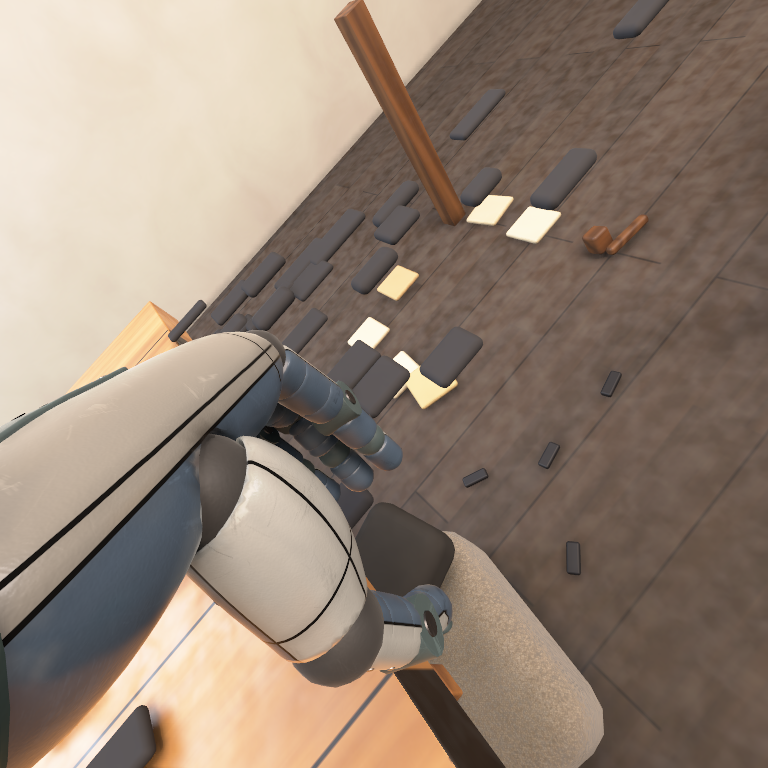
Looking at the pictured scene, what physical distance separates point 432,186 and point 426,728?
1.43m

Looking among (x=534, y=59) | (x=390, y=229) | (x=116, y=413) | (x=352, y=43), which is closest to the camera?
(x=116, y=413)

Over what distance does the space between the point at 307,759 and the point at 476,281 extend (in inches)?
49.45

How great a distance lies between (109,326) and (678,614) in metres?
2.23

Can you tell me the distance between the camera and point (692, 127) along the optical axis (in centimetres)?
119.0

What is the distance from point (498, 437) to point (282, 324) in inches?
41.76

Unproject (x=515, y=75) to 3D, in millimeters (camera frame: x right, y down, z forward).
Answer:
(539, -1263, 1776)

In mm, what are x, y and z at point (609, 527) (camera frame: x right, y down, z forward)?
(431, 274, 829)

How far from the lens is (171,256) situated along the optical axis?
1.98 meters

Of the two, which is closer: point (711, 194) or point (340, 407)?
point (340, 407)

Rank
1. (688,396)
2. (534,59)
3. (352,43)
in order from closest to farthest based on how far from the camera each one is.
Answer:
(688,396)
(352,43)
(534,59)

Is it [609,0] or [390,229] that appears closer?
[390,229]

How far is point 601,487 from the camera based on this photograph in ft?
2.85

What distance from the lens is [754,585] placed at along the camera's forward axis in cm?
68.9

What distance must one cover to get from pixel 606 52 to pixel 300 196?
140.2cm

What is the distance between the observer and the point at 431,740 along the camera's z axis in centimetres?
19.2

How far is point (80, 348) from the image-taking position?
1933 millimetres

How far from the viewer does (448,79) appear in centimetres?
205.8

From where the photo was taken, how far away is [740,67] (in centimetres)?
120.6

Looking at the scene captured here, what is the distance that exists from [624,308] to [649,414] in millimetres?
282

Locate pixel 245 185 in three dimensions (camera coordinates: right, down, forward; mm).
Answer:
(-649, -930, 2031)

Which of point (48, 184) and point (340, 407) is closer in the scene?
point (340, 407)

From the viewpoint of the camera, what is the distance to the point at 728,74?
1.22 metres
